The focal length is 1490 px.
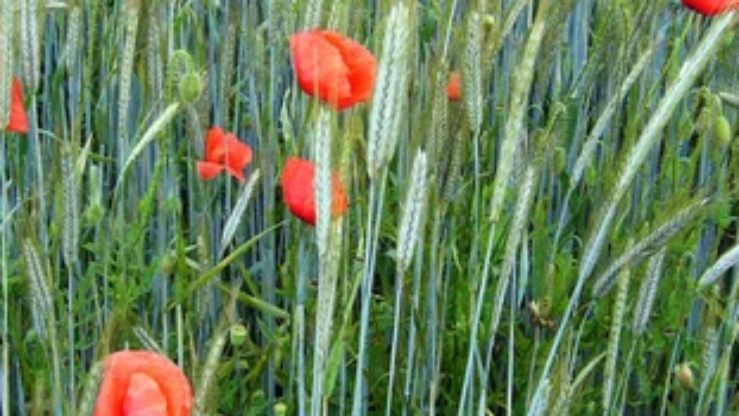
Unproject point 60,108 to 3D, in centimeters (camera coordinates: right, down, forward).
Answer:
(-21, -7, 102)

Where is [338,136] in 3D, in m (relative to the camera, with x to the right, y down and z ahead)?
(-0.02, -0.04, 0.88)

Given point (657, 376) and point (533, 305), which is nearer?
point (533, 305)

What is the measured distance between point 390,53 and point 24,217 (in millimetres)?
232

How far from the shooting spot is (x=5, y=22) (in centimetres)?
85

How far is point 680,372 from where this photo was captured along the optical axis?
1.00 metres

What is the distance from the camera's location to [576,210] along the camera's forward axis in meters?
1.31

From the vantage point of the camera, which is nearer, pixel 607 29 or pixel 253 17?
pixel 607 29

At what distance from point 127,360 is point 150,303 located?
48cm

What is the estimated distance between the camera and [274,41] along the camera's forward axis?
1.18m

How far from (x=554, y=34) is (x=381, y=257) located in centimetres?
33

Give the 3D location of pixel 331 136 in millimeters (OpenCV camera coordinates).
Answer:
(-19, -36, 745)

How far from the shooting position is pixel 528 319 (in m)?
1.21

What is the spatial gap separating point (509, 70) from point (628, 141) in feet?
1.58

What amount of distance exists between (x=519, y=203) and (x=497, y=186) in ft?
0.06

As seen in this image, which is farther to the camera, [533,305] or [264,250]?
[264,250]

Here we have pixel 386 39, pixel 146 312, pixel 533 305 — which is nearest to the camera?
pixel 386 39

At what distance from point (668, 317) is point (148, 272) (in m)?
0.41

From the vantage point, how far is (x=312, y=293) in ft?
4.14

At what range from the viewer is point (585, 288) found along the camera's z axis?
113 centimetres

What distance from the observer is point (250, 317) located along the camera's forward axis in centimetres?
137

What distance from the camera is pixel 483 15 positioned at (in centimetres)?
96

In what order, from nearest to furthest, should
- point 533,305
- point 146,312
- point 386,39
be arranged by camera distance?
point 386,39, point 533,305, point 146,312
